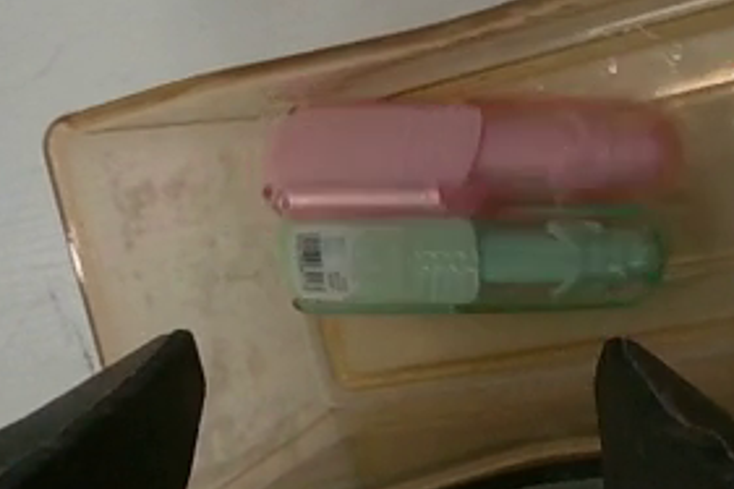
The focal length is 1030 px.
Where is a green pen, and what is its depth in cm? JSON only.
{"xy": [575, 257], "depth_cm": 20.4}
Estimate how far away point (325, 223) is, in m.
0.220
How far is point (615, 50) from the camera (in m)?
0.206
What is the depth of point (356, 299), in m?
0.220
